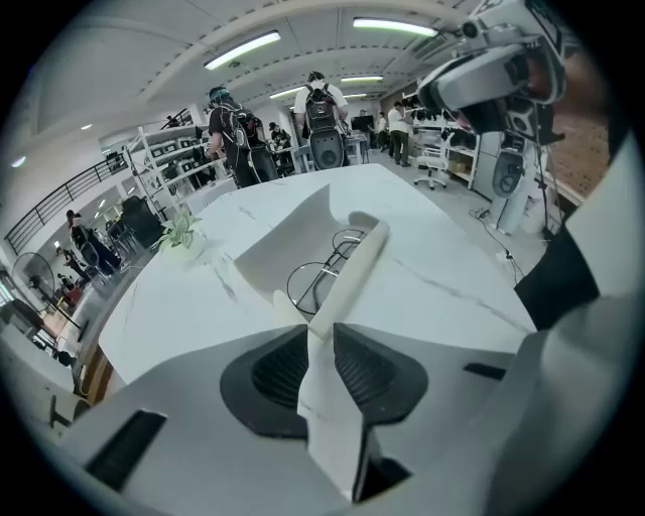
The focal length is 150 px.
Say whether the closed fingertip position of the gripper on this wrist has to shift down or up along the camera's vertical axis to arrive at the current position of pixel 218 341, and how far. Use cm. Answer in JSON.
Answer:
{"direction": "down", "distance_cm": 3.9}

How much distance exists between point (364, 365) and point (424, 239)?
0.592 ft

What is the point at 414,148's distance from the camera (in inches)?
126.15

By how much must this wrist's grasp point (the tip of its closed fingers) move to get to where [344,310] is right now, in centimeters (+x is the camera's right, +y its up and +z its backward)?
(1.5, 0.0, -2.3)

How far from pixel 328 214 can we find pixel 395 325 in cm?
16.9

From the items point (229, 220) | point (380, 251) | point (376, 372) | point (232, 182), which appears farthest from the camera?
point (232, 182)

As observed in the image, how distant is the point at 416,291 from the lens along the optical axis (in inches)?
5.18

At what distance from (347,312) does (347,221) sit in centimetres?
15.4

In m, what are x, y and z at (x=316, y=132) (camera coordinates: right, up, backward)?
(-0.019, 1.209, -1.279)

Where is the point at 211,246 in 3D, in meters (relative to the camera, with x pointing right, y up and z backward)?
(-0.227, 0.015, -0.280)

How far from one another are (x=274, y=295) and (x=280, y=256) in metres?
0.047

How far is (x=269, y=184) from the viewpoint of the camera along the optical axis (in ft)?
1.767

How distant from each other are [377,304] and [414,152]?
4896mm

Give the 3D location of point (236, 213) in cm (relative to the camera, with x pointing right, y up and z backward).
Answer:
(-23.1, 11.3, -38.7)

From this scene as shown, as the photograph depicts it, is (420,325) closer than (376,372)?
No

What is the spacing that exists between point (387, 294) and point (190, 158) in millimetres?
3806

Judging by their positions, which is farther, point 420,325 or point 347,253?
point 347,253

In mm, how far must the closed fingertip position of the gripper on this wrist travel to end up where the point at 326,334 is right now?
16

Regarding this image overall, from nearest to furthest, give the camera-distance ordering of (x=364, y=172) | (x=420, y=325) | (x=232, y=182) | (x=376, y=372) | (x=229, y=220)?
(x=376, y=372) → (x=420, y=325) → (x=229, y=220) → (x=364, y=172) → (x=232, y=182)

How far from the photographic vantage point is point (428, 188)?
6.751ft

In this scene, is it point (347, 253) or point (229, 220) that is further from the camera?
point (229, 220)

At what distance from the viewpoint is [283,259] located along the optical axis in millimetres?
180

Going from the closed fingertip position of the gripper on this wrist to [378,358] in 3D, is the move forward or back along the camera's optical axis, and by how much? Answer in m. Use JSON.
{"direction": "back", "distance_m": 0.043}

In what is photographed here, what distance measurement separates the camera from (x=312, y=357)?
109mm

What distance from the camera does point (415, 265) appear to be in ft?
0.505

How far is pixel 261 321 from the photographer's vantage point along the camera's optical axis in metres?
0.141

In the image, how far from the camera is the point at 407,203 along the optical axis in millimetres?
258
